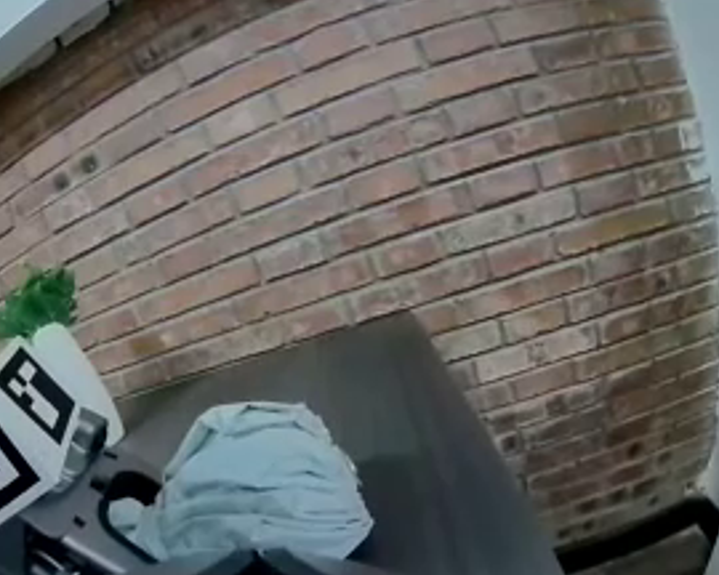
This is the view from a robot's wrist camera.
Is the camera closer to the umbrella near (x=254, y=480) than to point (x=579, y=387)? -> Yes.
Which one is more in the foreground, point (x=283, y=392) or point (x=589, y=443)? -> point (x=283, y=392)
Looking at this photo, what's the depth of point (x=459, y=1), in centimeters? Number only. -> 60.7
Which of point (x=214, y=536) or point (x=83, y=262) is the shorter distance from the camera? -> point (x=214, y=536)
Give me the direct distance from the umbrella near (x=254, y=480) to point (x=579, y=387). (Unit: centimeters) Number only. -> 74.3
